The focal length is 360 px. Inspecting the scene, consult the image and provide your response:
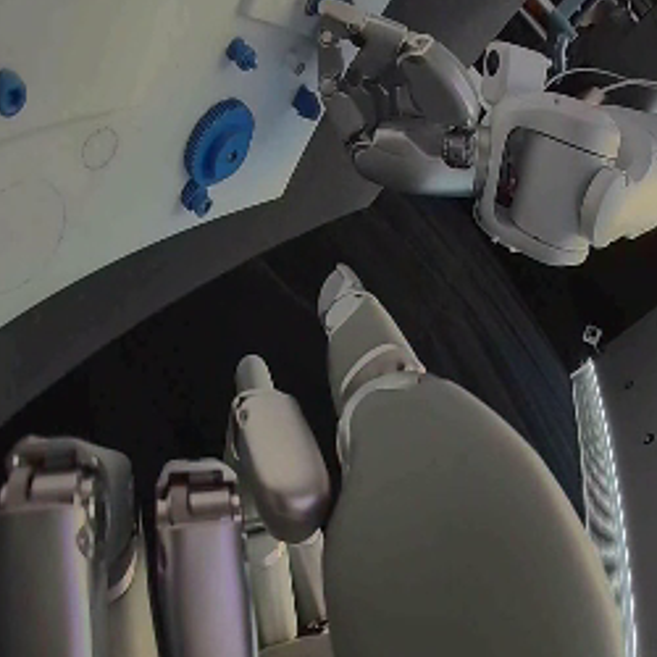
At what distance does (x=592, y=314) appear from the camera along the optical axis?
220.3 cm

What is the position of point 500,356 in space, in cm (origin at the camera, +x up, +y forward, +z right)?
(-8.3, 158.9, 82.9)

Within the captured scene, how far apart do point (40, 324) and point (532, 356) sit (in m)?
2.231

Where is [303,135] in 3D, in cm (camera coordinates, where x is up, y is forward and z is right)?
(16.8, 37.1, -2.8)

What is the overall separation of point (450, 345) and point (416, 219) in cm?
67.7

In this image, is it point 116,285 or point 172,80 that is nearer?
point 172,80

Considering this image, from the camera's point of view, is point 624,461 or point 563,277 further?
point 563,277

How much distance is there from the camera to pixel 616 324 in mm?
2150

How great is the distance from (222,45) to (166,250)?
0.540 ft

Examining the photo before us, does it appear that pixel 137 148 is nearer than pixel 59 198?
No

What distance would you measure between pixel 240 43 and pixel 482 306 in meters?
1.764

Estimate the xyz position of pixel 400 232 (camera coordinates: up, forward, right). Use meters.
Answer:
(0.344, 1.538, 0.311)

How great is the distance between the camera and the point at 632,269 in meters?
2.074

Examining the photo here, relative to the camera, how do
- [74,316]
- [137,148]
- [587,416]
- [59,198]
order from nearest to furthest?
[59,198], [137,148], [74,316], [587,416]

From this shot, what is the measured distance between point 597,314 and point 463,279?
135.9cm

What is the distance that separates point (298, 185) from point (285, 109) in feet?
0.490

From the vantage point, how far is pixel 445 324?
1.355m

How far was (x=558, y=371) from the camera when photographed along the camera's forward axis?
7.094 feet

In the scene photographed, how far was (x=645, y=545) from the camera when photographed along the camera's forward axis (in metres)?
0.991

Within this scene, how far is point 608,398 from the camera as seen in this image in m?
1.831

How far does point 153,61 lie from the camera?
0.559ft

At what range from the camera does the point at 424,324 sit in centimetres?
124.2

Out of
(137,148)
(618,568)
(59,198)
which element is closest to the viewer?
(59,198)
